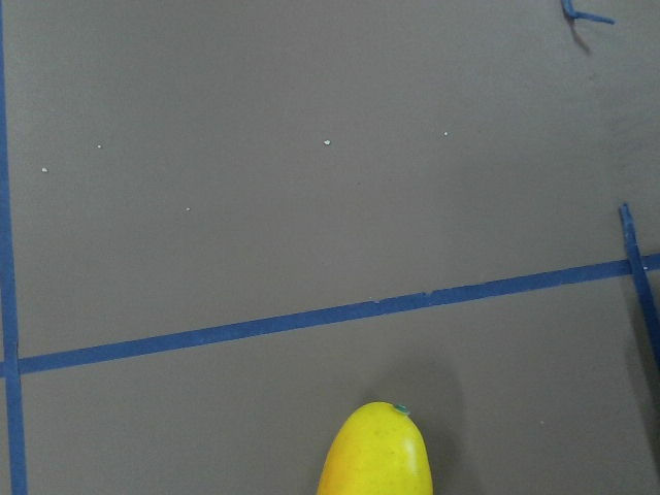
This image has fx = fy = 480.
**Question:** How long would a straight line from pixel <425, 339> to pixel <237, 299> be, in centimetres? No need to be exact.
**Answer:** 12cm

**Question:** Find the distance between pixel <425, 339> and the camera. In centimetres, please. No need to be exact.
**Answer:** 30cm

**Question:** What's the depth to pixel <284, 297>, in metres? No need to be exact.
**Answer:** 0.30m

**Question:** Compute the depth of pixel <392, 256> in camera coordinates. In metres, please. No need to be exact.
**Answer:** 0.31m

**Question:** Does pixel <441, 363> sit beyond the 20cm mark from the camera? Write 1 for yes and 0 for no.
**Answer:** 1

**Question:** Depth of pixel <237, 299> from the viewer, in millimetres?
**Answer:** 304mm

